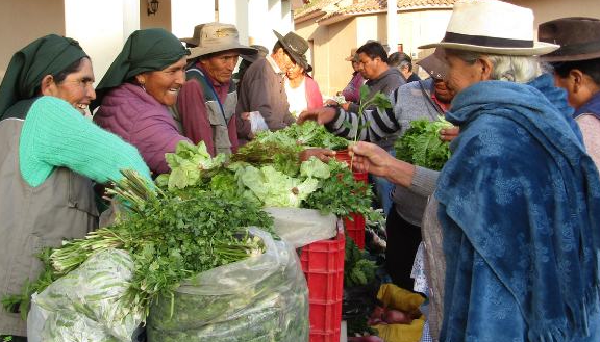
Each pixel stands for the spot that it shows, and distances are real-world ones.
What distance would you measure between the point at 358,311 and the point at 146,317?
4.93 feet

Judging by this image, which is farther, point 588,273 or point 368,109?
point 368,109

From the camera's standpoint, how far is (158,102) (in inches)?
129

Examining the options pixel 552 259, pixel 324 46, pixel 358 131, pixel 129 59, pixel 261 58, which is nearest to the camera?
pixel 552 259

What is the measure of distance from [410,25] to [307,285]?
2549 centimetres

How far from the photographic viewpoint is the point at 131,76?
10.3 ft

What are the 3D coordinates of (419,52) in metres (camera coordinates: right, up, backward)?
(5.57, 5.55, -25.63)

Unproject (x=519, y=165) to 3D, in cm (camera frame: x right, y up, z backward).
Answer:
(79, 2, -197)

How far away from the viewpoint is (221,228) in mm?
2001

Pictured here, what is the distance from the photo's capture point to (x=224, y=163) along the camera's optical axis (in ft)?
8.71

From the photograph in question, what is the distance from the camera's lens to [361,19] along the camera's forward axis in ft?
84.1

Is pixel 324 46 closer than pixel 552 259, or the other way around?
pixel 552 259

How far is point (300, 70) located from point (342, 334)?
5.21 m

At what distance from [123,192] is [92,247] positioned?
0.26 m

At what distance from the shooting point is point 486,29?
222cm

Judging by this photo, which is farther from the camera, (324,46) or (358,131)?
(324,46)

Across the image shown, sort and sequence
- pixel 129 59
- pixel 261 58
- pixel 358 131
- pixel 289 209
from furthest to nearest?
pixel 261 58
pixel 358 131
pixel 129 59
pixel 289 209

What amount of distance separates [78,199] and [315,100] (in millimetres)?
5752

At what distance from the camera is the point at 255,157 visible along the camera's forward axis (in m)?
2.84

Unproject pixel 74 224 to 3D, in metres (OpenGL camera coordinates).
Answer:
(-0.94, -0.22, -2.33)

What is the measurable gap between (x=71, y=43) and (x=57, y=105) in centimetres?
59

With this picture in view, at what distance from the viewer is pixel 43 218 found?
7.28 feet

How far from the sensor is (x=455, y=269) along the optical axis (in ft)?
7.05
